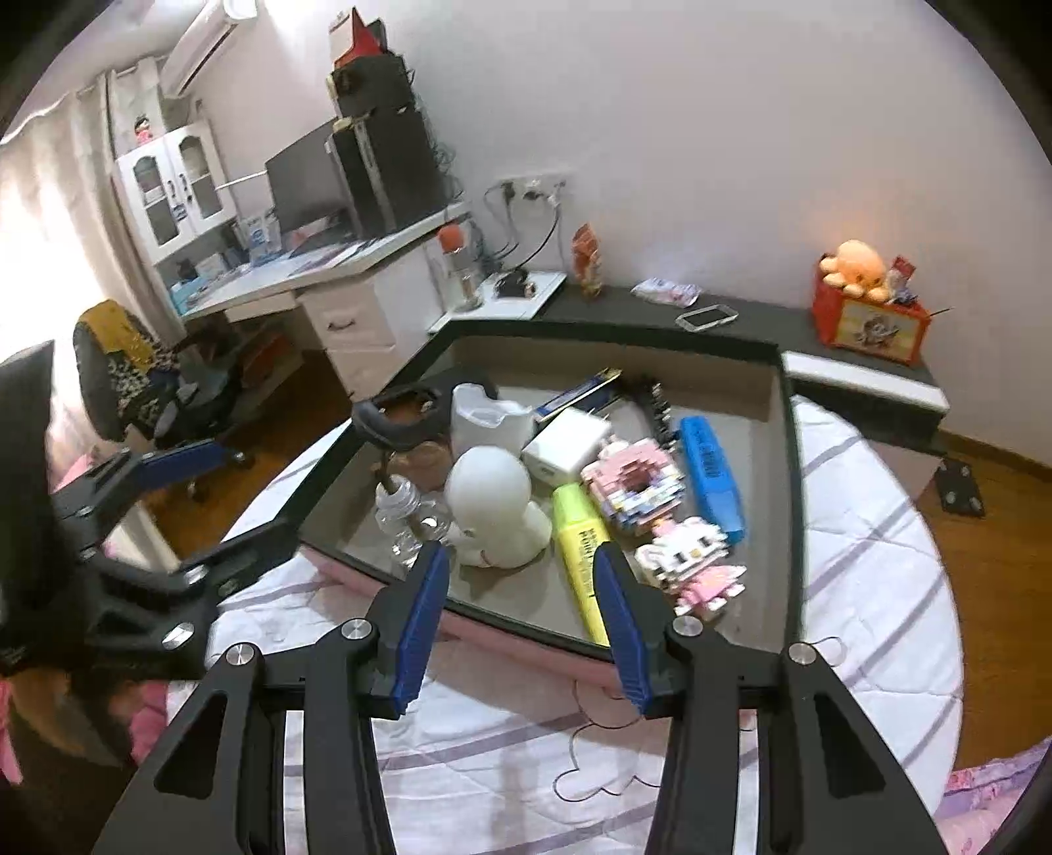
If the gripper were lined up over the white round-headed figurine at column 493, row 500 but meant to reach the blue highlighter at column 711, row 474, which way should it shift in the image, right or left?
Right.
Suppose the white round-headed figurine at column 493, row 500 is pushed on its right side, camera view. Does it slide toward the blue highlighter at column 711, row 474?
No.
